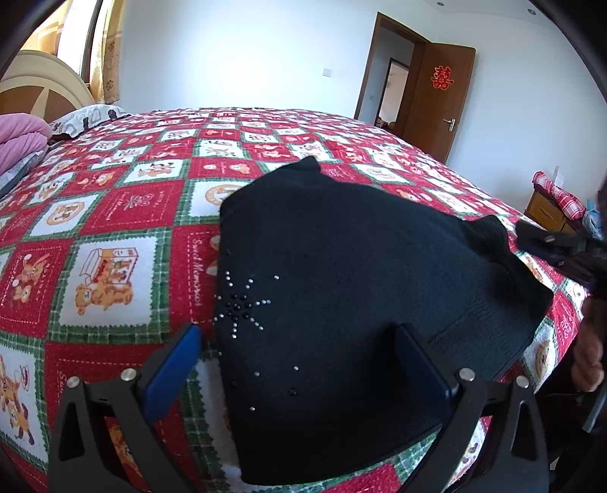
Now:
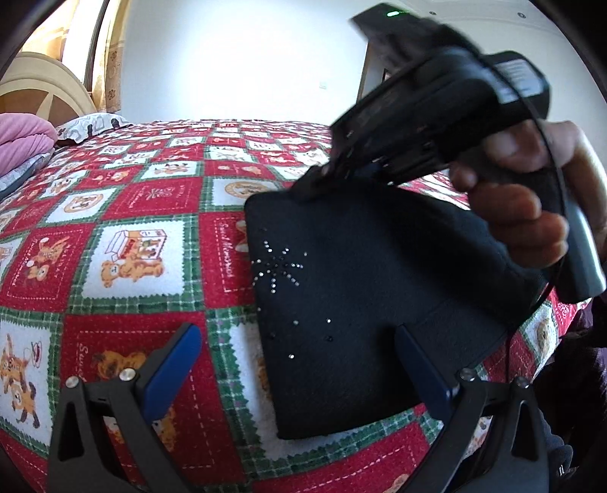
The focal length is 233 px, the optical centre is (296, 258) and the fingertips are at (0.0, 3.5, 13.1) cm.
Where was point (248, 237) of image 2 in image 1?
[219, 258]
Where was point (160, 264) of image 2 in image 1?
[129, 290]
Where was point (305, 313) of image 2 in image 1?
[270, 360]
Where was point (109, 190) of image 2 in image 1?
[91, 197]
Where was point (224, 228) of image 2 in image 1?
[196, 246]
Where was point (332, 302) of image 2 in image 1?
[305, 343]
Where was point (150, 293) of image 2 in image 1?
[119, 323]
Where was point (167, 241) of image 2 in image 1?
[138, 261]
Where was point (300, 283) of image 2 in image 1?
[265, 327]
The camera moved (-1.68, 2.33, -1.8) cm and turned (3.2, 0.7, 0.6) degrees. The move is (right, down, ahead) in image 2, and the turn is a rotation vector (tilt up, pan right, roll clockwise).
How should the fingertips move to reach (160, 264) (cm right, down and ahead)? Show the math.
Match in image 1: (129, 290)
Lens distortion: too large to triangulate
Estimated depth ≈ 13.3 cm
Right of the camera ≈ -8.8 cm
Down from the camera ≈ 0.4 cm
From the fingertips = (right, down, depth) - fingertips = (-8.8, 0.4, 13.3) - (0.0, 3.5, 13.1) = (-8.8, -3.1, 0.2) cm
Between the fingers? no
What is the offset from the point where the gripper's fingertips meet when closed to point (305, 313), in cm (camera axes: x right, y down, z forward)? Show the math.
Match in image 1: (270, 360)
Lens distortion: too large to triangulate
Estimated depth ≈ 11.1 cm
Right of the camera = (x - centre x) × depth / focal length = (305 - 296) × 11.1 / 233 = 0.4 cm
Down from the camera = (y - centre y) × depth / focal length = (313 - 258) × 11.1 / 233 = 2.6 cm
From the fingertips = (right, down, depth) - fingertips = (0.4, 2.6, 11.1) - (0.0, 3.5, 13.1) = (0.4, -0.9, -2.0) cm
Between the fingers? maybe
